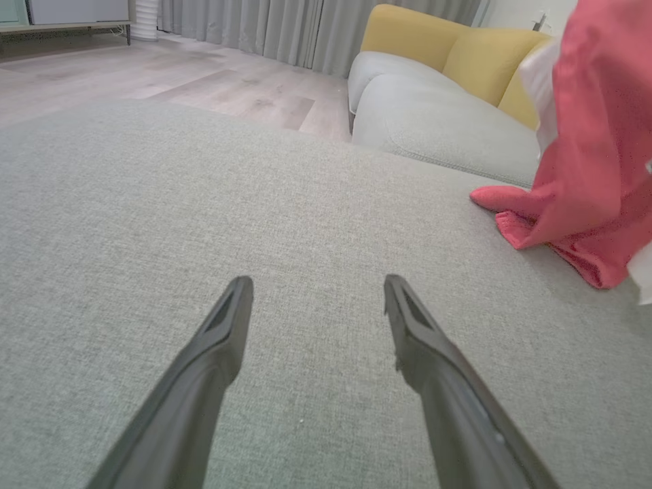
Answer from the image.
[request] Is pixel (117, 329) located more distant from the camera compared to pixel (17, 410)?
[A] Yes
[B] No
[reply] A
[request] Please report the distance between the lens and pixel (449, 189).
[A] 36.3cm
[B] 250.6cm
[C] 131.6cm
[D] 69.2cm
[reply] A
[request] Taking depth into account, what's the distance between pixel (117, 329) and pixel (648, 176)?
[A] 7.5cm
[B] 36.0cm
[C] 78.9cm
[D] 16.4cm
[reply] B
[request] checking depth order, pixel (574, 195) or pixel (168, 307) nearer the camera?
[A] pixel (574, 195)
[B] pixel (168, 307)
[reply] B
[request] What's the distance from my viewpoint to pixel (648, 176)?
[A] 12.8cm
[B] 6.7cm
[C] 24.2cm
[D] 45.9cm
[reply] C
[request] Need depth of pixel (363, 98) from the camera.
[A] 258.4cm
[B] 82.6cm
[C] 46.7cm
[D] 146.0cm
[reply] D
